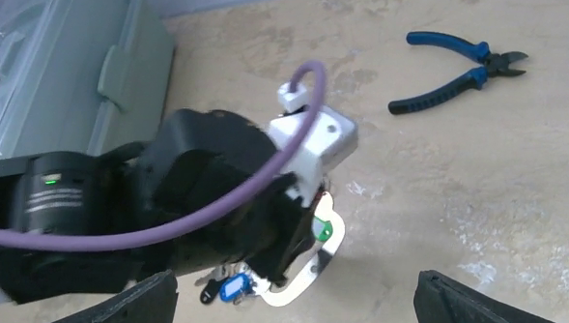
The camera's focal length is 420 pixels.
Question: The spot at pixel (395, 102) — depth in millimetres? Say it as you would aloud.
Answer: Four hundred ninety-three millimetres

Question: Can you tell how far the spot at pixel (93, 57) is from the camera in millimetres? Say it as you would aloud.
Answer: Six hundred eighteen millimetres

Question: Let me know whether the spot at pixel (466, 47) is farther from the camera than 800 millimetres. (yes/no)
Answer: No

